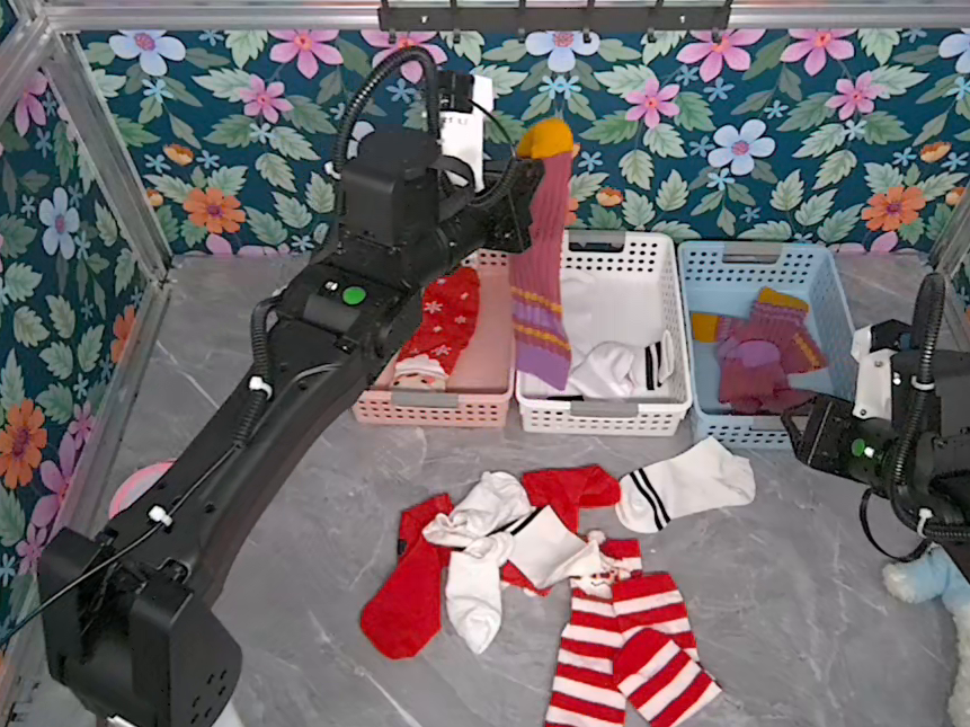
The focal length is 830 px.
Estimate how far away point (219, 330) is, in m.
1.141
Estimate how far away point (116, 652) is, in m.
0.472
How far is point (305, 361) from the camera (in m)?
0.532
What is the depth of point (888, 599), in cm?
88.7
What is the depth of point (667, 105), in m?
1.072
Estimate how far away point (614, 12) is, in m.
0.944
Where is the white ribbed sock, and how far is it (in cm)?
(495, 528), 92.2 cm
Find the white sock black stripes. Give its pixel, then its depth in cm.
(658, 356), 107.7 cm
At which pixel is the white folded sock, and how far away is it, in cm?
(708, 476), 99.1 cm
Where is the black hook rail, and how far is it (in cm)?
(588, 17), 93.1 cm
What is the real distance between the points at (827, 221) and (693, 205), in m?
0.206
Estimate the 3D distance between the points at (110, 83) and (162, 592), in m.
0.819
